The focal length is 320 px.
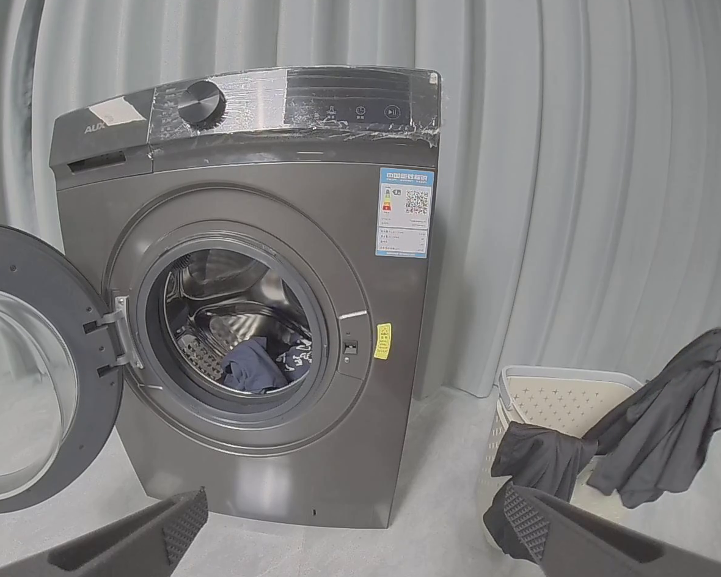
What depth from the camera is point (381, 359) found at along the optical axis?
463mm

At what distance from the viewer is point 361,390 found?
0.480 meters

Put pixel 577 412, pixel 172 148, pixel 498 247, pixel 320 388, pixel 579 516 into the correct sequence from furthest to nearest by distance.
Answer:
pixel 498 247, pixel 577 412, pixel 320 388, pixel 172 148, pixel 579 516

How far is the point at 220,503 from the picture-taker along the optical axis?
0.570m

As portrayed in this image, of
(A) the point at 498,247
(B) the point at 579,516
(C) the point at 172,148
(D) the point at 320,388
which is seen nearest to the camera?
(B) the point at 579,516

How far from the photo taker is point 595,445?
1.337ft

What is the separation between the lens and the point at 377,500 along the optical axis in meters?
0.551

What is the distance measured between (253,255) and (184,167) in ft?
0.514

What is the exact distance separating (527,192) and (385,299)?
74.8cm

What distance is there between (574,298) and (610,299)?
196 millimetres

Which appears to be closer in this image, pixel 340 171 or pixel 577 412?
pixel 340 171

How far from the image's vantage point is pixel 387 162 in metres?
0.388

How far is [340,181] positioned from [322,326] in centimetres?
20.1

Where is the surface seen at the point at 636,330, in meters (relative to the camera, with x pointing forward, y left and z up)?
(1.128, -1.223, -0.147)

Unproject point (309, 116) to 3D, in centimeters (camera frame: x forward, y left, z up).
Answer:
(36.6, 6.0, 21.1)

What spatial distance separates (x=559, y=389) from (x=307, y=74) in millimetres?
795

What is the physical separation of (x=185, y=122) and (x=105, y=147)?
13.8 centimetres

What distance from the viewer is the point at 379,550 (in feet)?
1.791

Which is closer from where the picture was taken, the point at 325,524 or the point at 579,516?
the point at 579,516

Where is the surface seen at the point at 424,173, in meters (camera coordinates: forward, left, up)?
(0.392, -0.081, 0.146)

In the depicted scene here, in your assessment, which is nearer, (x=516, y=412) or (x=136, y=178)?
(x=136, y=178)

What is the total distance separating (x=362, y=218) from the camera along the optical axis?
40.7cm

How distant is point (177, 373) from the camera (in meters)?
0.517
